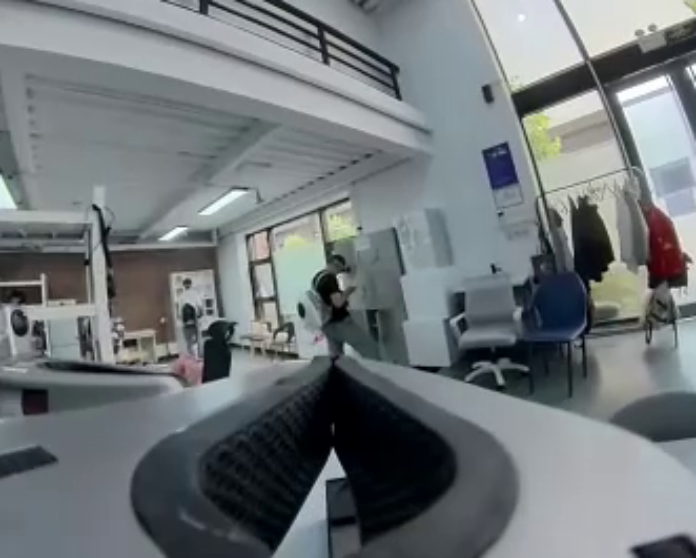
Input: How far is the spot at pixel (x=364, y=342) from where the picture was taken? (in centimeters) Tell me briefly.
Output: 355cm.
Input: How far is the spot at pixel (x=70, y=217) from where the picture was taken? (in centimeters) Tell me briefly.
Output: 117cm.
Input: How far is the spot at pixel (x=497, y=367) from where the picture was taken? (in centimeters) Tell me briefly.
Output: 260cm.
Input: How far is the spot at pixel (x=413, y=15) from where the picture was taken? (in centimeters) Tell me briefly.
Output: 325cm.
Input: How far is the spot at pixel (x=594, y=384) from where the picture was taken? (in centimeters) Tell me briefly.
Output: 204cm.
Input: How far is the spot at pixel (x=80, y=76) from where the picture was taken? (in centimeters) Tell me briefly.
Output: 120cm.
Input: I need to know: is the spot at pixel (x=455, y=329) over 600cm from the camera? Write 1 for yes and 0 for no.
Output: 0
